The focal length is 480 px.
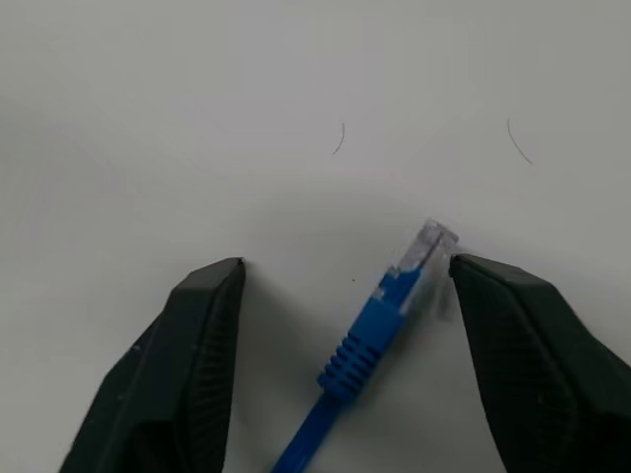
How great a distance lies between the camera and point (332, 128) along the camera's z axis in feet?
0.38

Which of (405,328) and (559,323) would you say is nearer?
(559,323)

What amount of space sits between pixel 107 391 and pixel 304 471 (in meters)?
0.05

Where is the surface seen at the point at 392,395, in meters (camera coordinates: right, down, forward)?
(0.015, 0.032, 0.097)

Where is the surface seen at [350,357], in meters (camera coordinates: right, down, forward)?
(0.007, 0.023, 0.092)

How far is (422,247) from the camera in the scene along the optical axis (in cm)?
9.4

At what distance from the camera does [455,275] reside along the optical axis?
9.0 cm

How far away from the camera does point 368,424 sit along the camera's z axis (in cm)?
9.5

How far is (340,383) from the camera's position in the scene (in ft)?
0.30

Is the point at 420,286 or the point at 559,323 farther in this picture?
the point at 420,286

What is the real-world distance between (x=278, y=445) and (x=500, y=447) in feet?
0.13

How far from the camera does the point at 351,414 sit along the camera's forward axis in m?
0.10

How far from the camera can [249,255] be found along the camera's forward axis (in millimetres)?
103

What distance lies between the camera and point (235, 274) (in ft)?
0.28

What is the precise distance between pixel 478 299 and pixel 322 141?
0.05 metres

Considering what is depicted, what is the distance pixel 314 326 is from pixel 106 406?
0.05m
